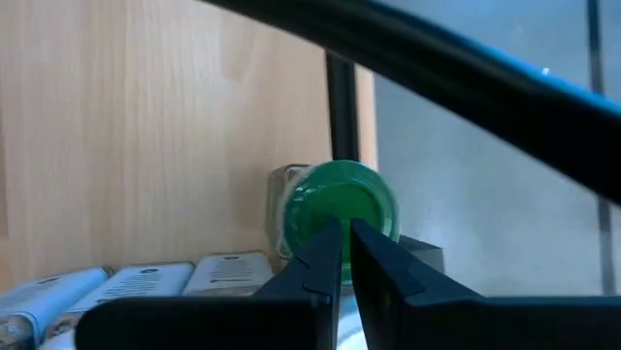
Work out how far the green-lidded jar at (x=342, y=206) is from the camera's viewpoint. The green-lidded jar at (x=342, y=206) sits about 10.9 cm away.
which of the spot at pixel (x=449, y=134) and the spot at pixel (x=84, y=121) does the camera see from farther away The spot at pixel (x=449, y=134) lies farther out.
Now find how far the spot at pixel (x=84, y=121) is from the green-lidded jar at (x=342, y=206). About 17.1 cm.
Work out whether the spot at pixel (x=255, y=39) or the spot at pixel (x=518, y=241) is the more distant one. The spot at pixel (x=518, y=241) lies farther out.
